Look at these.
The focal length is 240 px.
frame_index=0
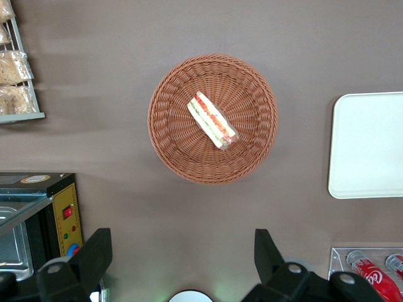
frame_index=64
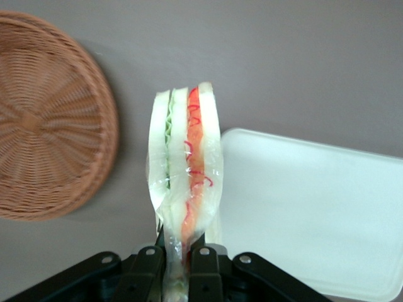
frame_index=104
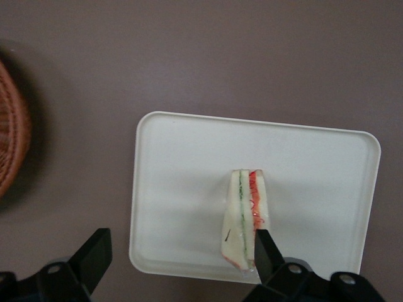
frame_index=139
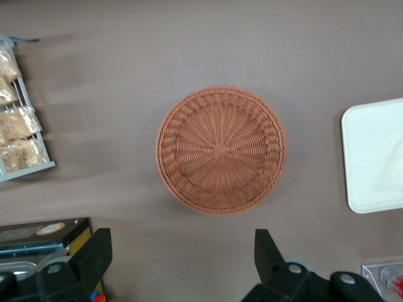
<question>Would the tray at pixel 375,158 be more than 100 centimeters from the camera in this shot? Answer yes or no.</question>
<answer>no</answer>
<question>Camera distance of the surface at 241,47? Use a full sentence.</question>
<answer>Measured from the camera, the surface at 241,47 is 56.5 centimeters away.</answer>
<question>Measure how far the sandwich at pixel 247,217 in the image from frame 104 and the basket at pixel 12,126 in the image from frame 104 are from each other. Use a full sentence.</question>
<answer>As the crow flies, the sandwich at pixel 247,217 in the image from frame 104 to the basket at pixel 12,126 in the image from frame 104 is 34.8 centimeters.</answer>
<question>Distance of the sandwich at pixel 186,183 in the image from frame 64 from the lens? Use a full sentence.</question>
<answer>The estimated depth of the sandwich at pixel 186,183 in the image from frame 64 from the camera is 13.6 centimeters.</answer>
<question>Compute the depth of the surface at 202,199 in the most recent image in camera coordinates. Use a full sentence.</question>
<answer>The camera sees the surface at 202,199 in the most recent image at a depth of 58.9 centimeters.</answer>
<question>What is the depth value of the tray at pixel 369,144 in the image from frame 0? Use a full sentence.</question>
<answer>Looking through the camera, the tray at pixel 369,144 in the image from frame 0 is about 60.4 centimeters away.</answer>
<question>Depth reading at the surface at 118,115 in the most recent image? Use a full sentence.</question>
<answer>Relative to the camera, the surface at 118,115 in the most recent image sits at a depth of 60.1 centimeters.</answer>
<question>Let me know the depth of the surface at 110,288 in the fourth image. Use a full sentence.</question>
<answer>The depth of the surface at 110,288 in the fourth image is 67.4 centimeters.</answer>
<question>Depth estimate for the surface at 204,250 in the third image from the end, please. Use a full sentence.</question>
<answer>The distance from the camera to the surface at 204,250 in the third image from the end is 11.7 centimeters.</answer>
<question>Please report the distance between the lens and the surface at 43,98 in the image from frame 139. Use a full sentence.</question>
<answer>The estimated depth of the surface at 43,98 in the image from frame 139 from the camera is 60.1 centimeters.</answer>
